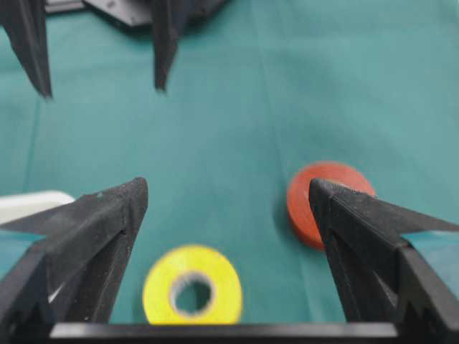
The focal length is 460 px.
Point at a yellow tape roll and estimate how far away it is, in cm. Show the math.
Pixel: (187, 264)
Edges: (144, 285), (239, 285)
Span in the image = 239 - 144 = 95 px
Actual span ≈ 7.5 cm
Depth = focal length * actual span / span in the image = 460 * 7.5 / 95 = 36.3 cm
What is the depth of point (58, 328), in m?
0.096
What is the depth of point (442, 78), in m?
0.472
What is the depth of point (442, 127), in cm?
44.0
